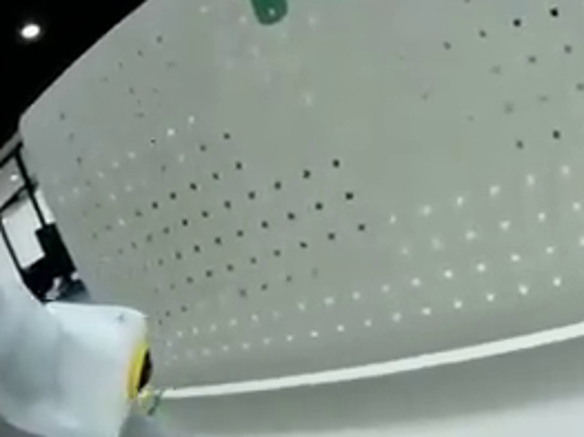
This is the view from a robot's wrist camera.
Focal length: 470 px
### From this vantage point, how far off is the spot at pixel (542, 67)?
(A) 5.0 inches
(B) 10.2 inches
(B) 10.2 inches

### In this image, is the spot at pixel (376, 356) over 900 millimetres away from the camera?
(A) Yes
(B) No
(B) No

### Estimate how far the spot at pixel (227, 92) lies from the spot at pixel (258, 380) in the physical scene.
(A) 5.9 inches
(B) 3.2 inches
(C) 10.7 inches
(C) 10.7 inches

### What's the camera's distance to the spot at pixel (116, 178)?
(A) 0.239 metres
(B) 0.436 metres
(B) 0.436 metres

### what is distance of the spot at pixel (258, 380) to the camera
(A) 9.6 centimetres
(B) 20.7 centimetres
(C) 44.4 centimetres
(C) 44.4 centimetres

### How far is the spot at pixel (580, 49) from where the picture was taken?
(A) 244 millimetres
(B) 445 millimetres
(A) 244 millimetres

